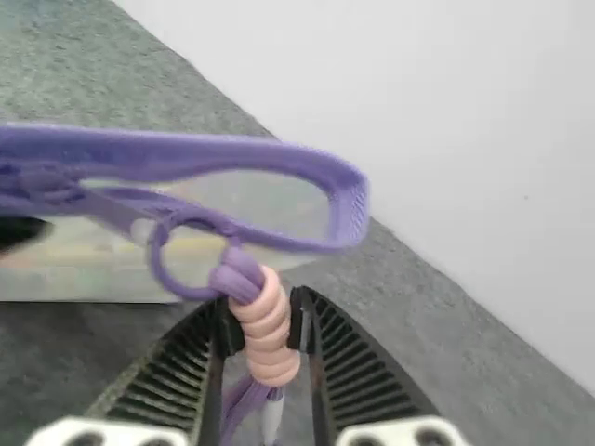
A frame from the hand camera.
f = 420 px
From the camera, the spot at pixel (x=428, y=315) is more distant than the spot at pixel (x=135, y=401) by 13.0 inches.
Of the two, the spot at pixel (x=461, y=190) and the spot at pixel (x=536, y=61), the one nearest the camera is the spot at pixel (x=536, y=61).
The segment joining the spot at pixel (x=135, y=401) and the spot at pixel (x=428, y=315) has a length of 14.5 inches.
